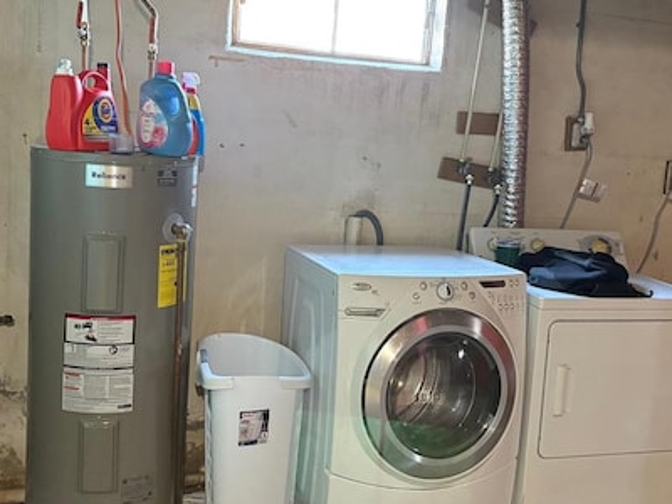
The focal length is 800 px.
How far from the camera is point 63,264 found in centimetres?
215

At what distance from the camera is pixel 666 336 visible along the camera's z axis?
8.19ft

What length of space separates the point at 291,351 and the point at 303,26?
1.16 m

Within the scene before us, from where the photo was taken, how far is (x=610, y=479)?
253cm

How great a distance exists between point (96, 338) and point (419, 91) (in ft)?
4.75

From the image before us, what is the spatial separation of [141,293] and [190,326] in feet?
1.37

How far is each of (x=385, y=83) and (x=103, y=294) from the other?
1.29 m

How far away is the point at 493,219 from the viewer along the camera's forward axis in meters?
3.05

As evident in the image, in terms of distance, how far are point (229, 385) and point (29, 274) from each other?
705mm

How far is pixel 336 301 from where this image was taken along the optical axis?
223 cm

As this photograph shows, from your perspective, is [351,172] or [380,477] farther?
[351,172]

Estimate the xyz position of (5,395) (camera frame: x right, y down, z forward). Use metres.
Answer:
(-1.08, 0.47, 2.67)

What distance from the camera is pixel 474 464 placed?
2.35 metres

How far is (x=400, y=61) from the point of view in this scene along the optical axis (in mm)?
2937

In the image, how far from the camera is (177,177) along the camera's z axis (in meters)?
2.20

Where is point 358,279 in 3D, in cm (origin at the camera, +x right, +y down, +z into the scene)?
(6, 8, 222)

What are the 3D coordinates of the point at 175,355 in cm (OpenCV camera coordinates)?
(-46, 30, 232)

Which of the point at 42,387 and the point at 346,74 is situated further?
the point at 346,74

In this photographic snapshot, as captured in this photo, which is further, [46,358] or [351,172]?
[351,172]

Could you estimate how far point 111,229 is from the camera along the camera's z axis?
213 cm

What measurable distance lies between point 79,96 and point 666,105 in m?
2.30
